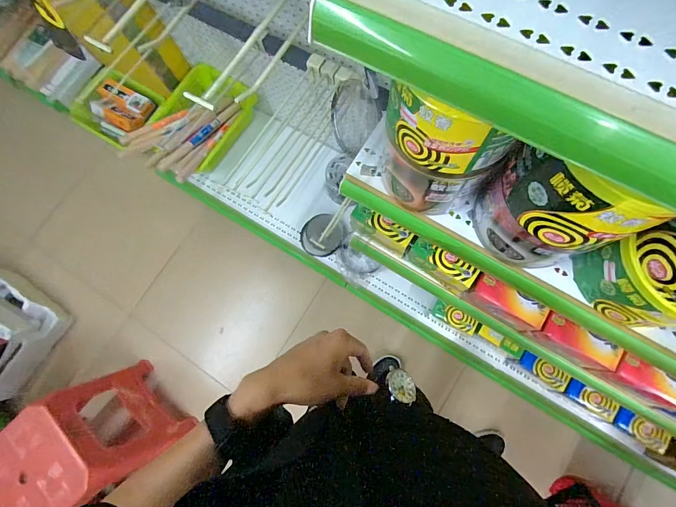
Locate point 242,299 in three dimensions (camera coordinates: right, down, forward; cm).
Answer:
(-38.6, 18.9, 139.6)

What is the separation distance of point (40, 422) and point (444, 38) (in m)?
1.108

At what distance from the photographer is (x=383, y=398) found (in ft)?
1.298

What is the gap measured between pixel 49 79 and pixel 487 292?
1.931m

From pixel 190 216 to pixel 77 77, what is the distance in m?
0.827

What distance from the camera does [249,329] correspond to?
54.57 inches

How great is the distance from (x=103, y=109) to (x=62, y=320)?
956mm

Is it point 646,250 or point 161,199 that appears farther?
point 161,199

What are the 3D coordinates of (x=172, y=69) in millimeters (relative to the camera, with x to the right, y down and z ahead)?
(-622, -690, 1290)

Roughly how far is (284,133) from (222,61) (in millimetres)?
385

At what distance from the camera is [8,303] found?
1.226m

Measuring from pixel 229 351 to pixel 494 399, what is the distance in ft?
3.289

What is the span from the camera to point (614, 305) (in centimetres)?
39.7

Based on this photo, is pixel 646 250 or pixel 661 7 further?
pixel 646 250

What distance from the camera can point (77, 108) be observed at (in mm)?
1532

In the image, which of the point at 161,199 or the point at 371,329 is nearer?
the point at 371,329

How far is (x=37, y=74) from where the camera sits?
4.840 ft

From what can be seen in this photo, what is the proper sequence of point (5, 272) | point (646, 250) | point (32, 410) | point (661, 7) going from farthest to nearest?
point (5, 272) → point (32, 410) → point (646, 250) → point (661, 7)

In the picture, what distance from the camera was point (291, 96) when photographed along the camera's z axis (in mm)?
1244

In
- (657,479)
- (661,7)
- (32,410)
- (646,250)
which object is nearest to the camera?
(661,7)

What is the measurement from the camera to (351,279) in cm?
113.6

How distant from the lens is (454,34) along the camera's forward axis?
0.210 metres

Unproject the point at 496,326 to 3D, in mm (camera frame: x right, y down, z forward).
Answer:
(337, 154, 732)
